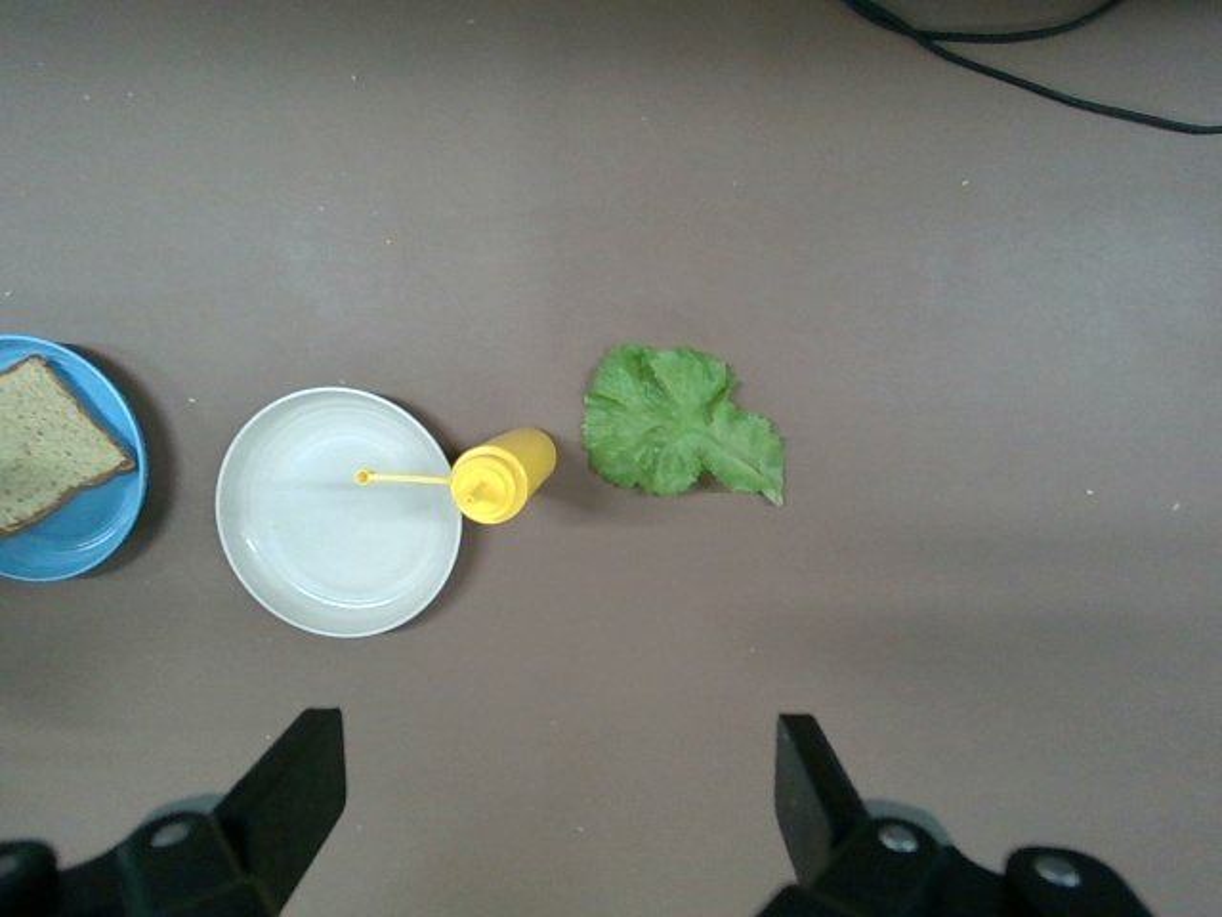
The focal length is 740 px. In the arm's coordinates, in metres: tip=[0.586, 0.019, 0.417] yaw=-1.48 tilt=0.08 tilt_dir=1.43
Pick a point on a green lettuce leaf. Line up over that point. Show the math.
Green lettuce leaf: at (663, 425)
Where the gripper would land: (638, 485)
Offset right in the picture ≈ 0.020 m
Offset up in the picture ≈ 0.047 m
Picture right, in the arm's axes = (cos(yaw), sin(yaw)) = (cos(-1.48), sin(-1.48)) = (0.091, -0.996)
Picture up, in the arm's axes = (-sin(yaw), cos(yaw)) = (0.996, 0.091)
Move = offset right * picture right + offset up * picture up = 0.020 * (0.091, -0.996) + 0.047 * (0.996, 0.091) = (0.049, -0.016) m
Goal = tip + move = (0.586, 0.019) + (0.049, -0.016) = (0.635, 0.003) m
Length of the move = sqrt(0.049^2 + (-0.016)^2) = 0.052 m
Lined up to begin with (within 0.02 m)? 0.052 >= 0.02, so no
